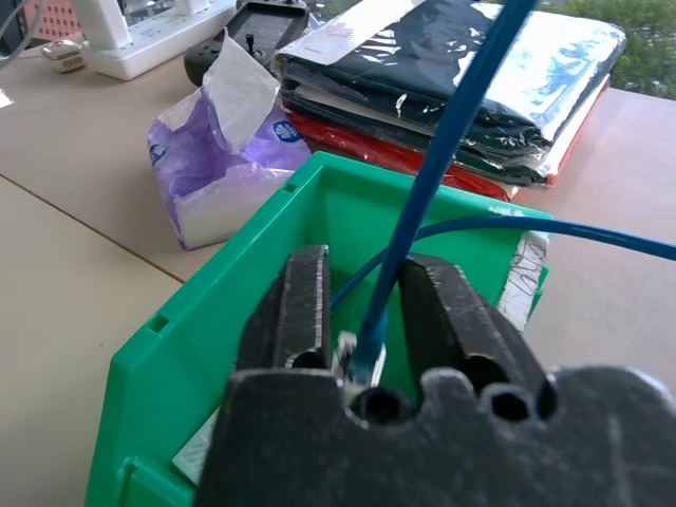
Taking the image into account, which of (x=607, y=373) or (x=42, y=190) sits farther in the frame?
(x=42, y=190)

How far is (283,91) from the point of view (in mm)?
359

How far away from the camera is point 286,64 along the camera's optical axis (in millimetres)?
344

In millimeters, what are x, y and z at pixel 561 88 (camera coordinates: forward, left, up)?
(298, -166, 119)

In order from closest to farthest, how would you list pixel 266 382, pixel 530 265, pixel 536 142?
pixel 266 382 → pixel 530 265 → pixel 536 142

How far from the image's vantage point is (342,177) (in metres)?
0.227

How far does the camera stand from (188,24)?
0.545m

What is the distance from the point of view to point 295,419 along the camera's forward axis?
58 millimetres

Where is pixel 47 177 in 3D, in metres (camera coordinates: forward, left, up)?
(0.372, 0.256, 0.068)

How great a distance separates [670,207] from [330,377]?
32.6 cm

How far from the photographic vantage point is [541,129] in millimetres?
264

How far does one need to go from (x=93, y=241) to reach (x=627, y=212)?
38.0cm

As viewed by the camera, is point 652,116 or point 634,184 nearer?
point 634,184

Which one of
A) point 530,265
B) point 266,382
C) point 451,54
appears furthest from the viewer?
point 451,54

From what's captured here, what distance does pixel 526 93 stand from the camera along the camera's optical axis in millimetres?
289

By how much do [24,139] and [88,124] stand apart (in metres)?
0.062

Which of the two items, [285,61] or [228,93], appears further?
[285,61]

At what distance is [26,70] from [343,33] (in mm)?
454

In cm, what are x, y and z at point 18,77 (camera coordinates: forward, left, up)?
(53.0, 40.1, 22.5)

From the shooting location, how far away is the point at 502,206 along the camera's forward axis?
195mm

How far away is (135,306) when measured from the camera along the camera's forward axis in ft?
0.859

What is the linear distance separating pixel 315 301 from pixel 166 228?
0.262 m

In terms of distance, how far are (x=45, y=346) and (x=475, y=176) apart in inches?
11.62
